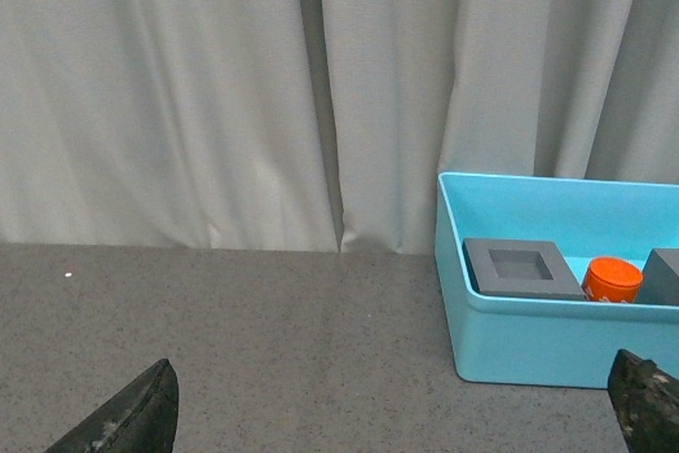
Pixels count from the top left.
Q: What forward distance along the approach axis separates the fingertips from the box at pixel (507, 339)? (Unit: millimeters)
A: ~263 mm
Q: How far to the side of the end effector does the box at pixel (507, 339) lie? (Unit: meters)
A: Right 0.130 m
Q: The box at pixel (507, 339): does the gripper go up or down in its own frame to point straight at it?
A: Down
